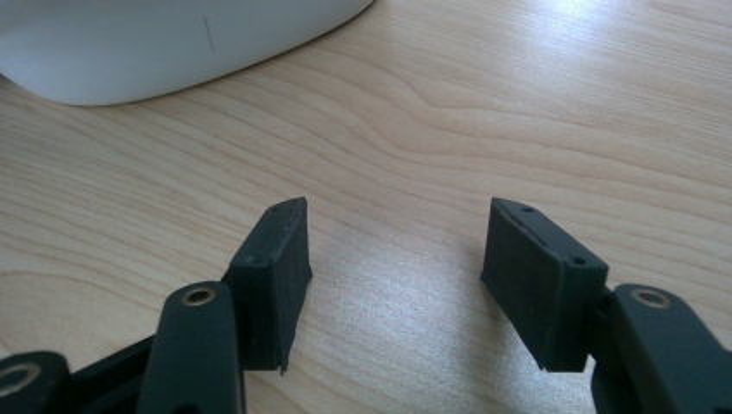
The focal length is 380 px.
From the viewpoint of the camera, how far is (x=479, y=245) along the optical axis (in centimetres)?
11.4

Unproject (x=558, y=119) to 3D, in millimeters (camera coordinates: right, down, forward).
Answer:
(72, -32, 139)

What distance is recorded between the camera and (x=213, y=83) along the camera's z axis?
0.15 m

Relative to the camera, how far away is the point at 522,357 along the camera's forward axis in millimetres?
97

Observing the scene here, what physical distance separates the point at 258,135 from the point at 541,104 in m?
0.11

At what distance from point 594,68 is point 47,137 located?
214 millimetres

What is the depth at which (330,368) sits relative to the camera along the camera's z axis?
0.314 ft

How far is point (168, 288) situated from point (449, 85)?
12.2cm

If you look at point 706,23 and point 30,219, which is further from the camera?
point 706,23

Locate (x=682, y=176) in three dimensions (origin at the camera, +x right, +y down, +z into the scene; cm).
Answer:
(10.7, -1.0, 12.6)

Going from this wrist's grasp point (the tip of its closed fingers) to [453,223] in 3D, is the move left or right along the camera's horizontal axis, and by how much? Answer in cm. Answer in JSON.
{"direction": "right", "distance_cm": 1.9}

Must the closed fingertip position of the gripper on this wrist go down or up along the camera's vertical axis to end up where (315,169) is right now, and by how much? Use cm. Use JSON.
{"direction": "up", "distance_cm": 1.9}

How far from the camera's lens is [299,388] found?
9.3 cm

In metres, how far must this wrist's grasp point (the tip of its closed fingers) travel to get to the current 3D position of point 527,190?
0.05

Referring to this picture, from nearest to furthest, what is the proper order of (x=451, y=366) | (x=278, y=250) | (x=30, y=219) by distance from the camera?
1. (x=278, y=250)
2. (x=451, y=366)
3. (x=30, y=219)

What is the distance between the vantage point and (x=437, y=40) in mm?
163

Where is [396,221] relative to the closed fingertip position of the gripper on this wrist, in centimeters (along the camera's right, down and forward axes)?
(0.1, -0.2, 0.5)

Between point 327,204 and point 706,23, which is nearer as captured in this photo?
point 327,204

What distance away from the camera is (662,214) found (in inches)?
4.67

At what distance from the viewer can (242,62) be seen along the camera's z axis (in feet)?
0.48

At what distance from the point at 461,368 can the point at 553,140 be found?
87mm

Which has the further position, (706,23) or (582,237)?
(706,23)

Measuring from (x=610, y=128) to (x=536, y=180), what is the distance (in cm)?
4.0

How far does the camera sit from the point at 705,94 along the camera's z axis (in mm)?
145

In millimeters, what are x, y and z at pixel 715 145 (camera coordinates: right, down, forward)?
(124, -22, 132)

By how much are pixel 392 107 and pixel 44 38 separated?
0.11 m

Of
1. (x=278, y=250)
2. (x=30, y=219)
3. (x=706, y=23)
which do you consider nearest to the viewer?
(x=278, y=250)
